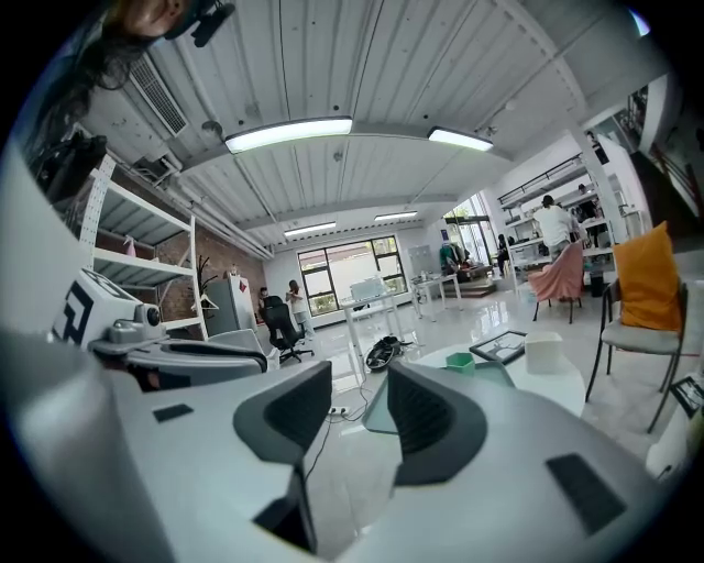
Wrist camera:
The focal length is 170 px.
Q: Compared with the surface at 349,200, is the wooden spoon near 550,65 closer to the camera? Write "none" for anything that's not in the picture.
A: none
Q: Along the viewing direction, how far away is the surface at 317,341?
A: around 11.5 ft
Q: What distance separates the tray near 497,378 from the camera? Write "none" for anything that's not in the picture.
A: around 1.0 ft
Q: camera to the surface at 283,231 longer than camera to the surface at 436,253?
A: no
